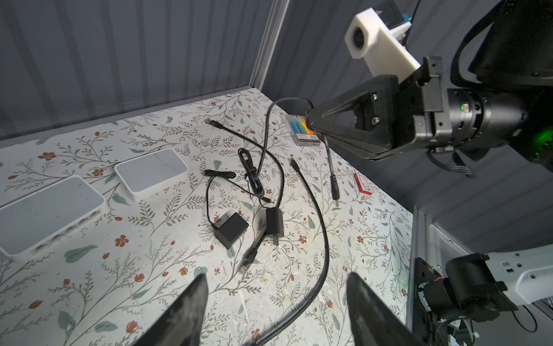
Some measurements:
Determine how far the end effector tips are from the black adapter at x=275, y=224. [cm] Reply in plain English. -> Straight-line range from the fingertips to the black adapter at x=275, y=224: 29.1 cm.
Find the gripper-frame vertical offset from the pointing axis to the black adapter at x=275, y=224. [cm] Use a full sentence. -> The up/down offset of the black adapter at x=275, y=224 from the tool axis, in the end effector's frame, is 16.8 cm down.
